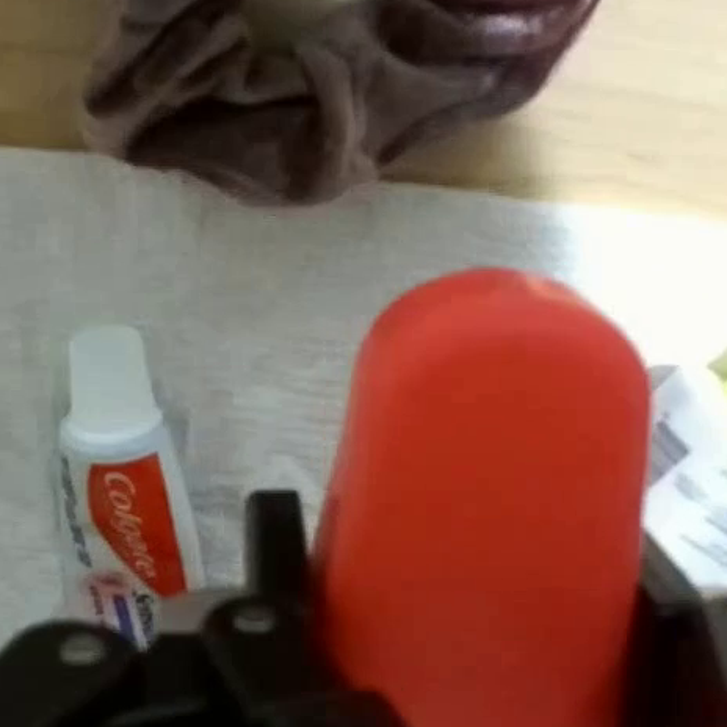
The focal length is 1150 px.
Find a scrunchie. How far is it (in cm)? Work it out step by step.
Location: (284, 121)
Edges: (105, 45), (567, 45)
Apparent size = 567 − 105 = 462 px
True size ≈ 8.4 cm
Distance = focal length × true size / apparent size = 1150 × 8.4 / 462 = 20.9 cm
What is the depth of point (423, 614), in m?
0.136
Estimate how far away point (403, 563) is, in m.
0.134
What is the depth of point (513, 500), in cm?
13.3
